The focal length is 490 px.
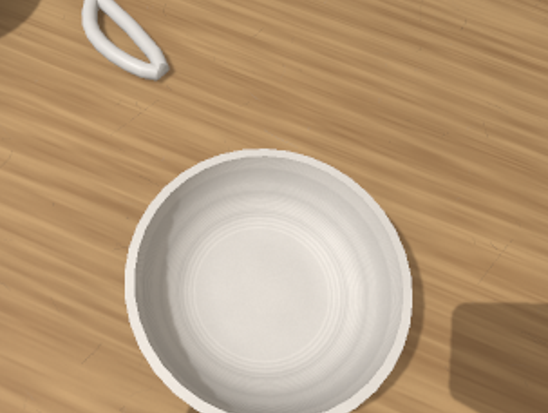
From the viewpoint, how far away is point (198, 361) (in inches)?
6.24

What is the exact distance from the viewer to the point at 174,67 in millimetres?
216

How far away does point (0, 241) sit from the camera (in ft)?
0.57

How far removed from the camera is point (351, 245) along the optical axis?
0.595 ft

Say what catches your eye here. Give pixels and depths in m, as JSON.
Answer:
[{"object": "bowl", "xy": [268, 290], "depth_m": 0.178}]

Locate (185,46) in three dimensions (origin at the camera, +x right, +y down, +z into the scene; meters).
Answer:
(-0.041, -0.073, 0.222)

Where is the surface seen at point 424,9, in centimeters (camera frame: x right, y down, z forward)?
(7.4, -9.8, 25.3)

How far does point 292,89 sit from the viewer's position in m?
0.22

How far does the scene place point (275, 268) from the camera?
181mm

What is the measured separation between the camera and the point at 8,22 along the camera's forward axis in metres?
0.21

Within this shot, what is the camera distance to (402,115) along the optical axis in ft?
0.73

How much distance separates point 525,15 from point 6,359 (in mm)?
282
